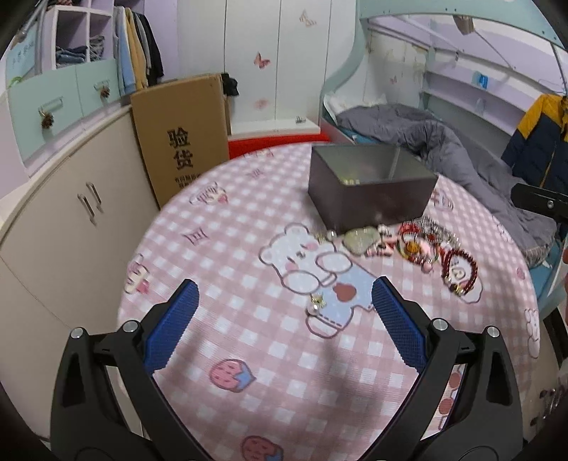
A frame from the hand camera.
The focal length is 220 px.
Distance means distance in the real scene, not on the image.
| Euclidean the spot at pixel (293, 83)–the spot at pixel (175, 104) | 103.9 cm |
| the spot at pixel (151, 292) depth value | 17.0 cm |
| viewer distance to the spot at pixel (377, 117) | 135.3 cm |
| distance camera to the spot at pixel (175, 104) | 79.4 cm |
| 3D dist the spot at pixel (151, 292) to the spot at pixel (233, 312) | 8.4 cm |
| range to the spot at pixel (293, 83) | 148.2 cm |
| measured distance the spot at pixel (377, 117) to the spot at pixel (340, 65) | 57.2 cm |
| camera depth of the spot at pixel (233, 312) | 16.5 cm |
